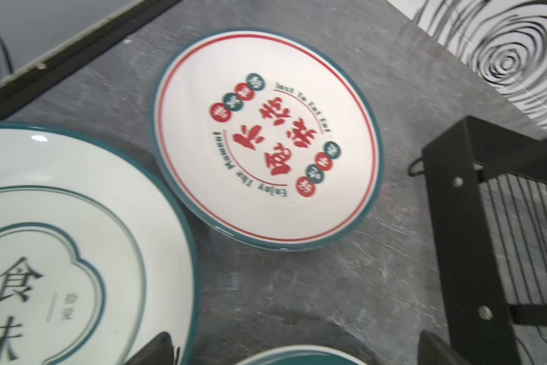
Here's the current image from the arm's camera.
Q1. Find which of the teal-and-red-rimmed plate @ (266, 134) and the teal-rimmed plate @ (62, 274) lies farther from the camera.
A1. the teal-and-red-rimmed plate

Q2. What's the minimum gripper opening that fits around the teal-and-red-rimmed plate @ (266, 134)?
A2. 7.8 inches

